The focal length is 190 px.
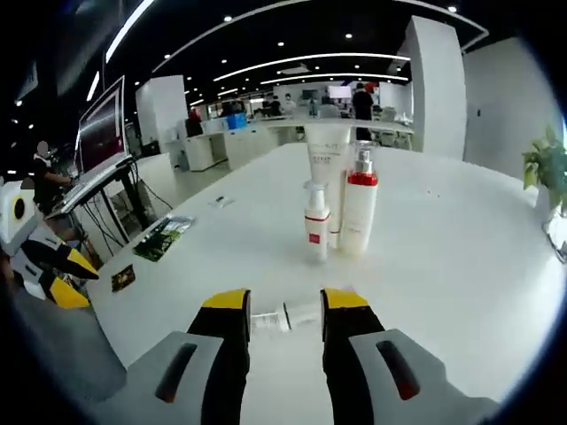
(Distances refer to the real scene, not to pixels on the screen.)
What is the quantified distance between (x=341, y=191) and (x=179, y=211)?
43.3 centimetres

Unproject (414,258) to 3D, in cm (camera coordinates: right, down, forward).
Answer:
(20.7, 7.9, 24.2)

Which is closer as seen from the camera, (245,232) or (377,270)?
(377,270)

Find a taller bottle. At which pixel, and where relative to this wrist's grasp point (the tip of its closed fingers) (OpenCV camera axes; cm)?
(360, 212), offset (8.3, -5.1, 9.7)

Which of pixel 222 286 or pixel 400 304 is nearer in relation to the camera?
pixel 400 304

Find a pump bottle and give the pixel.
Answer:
(317, 223)

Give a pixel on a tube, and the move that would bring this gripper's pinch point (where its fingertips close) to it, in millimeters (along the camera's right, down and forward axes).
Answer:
(329, 164), offset (44, -112, 99)

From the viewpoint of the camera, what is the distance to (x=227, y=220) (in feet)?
1.313

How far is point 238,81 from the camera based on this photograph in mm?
4903

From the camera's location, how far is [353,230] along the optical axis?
0.241m

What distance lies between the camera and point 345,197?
239mm

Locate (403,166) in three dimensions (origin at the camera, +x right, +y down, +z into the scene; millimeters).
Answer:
(458, -167, 609)

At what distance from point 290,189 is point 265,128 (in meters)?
2.378

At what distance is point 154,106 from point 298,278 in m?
4.675

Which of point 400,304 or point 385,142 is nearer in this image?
point 400,304

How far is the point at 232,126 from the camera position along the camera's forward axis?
2.821m

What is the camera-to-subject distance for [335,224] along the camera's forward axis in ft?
0.864

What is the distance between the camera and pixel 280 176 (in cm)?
60.3

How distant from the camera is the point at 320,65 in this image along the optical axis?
450.5 cm

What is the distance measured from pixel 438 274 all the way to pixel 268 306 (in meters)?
0.255
